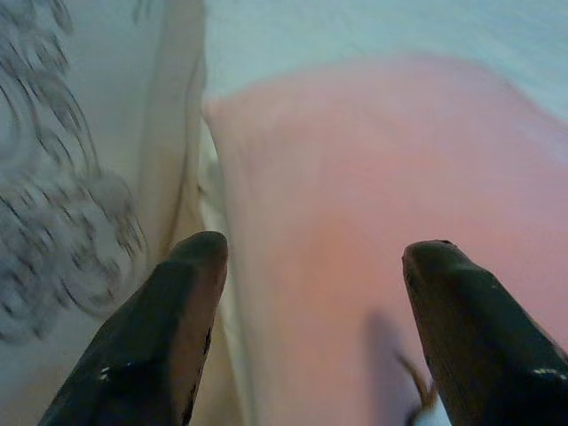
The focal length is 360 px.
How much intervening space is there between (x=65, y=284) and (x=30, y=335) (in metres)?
0.027

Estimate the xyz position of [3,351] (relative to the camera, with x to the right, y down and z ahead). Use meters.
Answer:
(-0.093, 0.046, 0.118)

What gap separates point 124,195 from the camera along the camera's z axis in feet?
0.749

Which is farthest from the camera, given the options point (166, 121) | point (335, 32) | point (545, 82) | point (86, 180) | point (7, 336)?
point (335, 32)

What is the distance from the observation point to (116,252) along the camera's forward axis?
0.198 metres

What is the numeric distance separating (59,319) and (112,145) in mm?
128

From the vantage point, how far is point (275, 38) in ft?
1.889

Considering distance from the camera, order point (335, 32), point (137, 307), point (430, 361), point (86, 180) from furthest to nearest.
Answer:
point (335, 32) → point (86, 180) → point (430, 361) → point (137, 307)

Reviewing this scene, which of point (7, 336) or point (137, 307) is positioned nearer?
point (137, 307)

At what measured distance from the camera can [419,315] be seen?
93 millimetres

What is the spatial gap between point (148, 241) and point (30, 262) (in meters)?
0.107

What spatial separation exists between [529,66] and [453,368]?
557 millimetres

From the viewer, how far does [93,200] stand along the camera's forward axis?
7.47 inches

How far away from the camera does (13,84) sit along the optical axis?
6.38 inches

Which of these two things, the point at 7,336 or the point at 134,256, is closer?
the point at 7,336

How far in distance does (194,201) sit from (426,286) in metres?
0.304

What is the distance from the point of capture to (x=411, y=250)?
10.0 cm

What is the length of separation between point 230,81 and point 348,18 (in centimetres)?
25.6

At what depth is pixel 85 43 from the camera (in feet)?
0.784

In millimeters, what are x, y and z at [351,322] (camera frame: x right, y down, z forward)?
(27, 46, 151)

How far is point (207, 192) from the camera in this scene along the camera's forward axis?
36.3cm

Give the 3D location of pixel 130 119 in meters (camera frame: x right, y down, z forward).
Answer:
(-0.123, -0.073, 0.282)

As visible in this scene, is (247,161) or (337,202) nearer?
(337,202)
